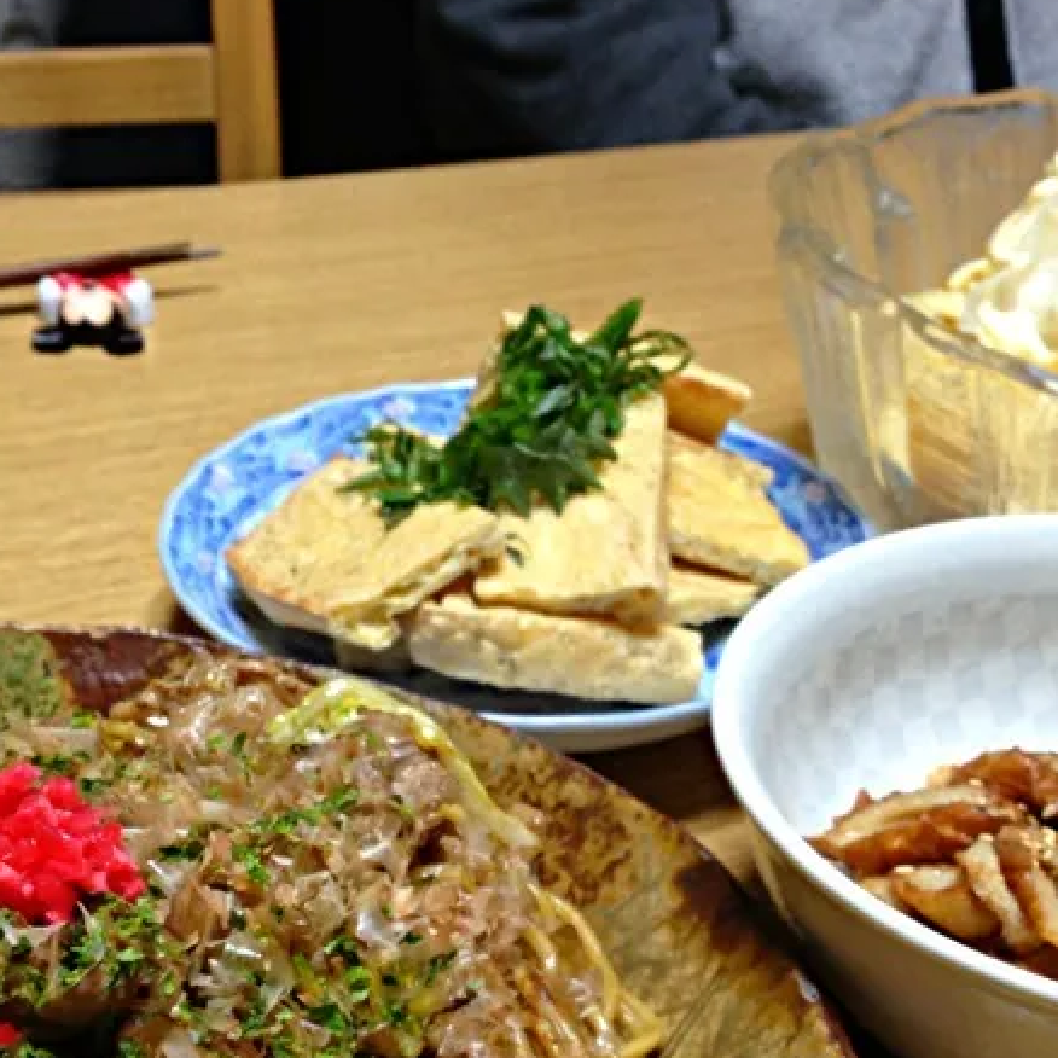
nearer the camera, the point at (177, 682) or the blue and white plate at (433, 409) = point at (177, 682)
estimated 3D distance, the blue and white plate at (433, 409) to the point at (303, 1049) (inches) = 10
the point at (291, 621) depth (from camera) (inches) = 21
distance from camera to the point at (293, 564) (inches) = 21
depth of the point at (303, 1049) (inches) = 16
